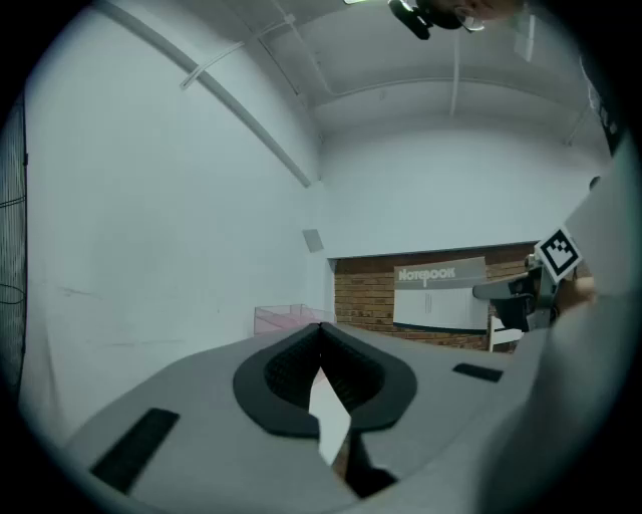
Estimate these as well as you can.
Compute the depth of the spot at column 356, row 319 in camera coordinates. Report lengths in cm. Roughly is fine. I'd say 125 cm.
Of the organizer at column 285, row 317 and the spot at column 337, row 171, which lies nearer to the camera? The organizer at column 285, row 317 is closest.
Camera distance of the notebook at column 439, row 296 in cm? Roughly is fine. Roughly 26 cm.
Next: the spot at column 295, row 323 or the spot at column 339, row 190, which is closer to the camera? The spot at column 295, row 323 is closest.
